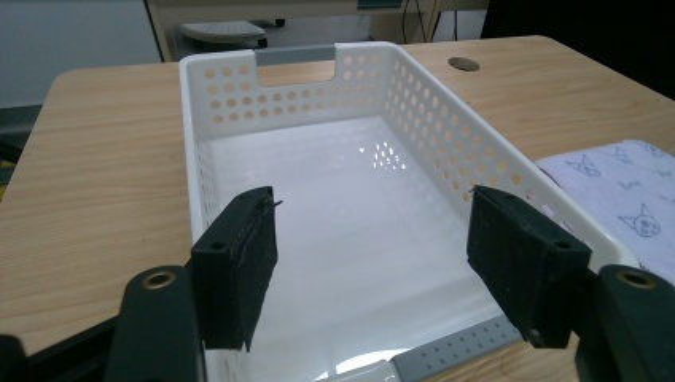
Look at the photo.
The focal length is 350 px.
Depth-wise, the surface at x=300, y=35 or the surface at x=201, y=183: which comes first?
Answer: the surface at x=201, y=183
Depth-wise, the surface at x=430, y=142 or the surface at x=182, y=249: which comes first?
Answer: the surface at x=182, y=249
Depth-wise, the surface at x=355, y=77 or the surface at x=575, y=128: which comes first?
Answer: the surface at x=355, y=77
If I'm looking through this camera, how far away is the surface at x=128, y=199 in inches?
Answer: approx. 11.3 inches
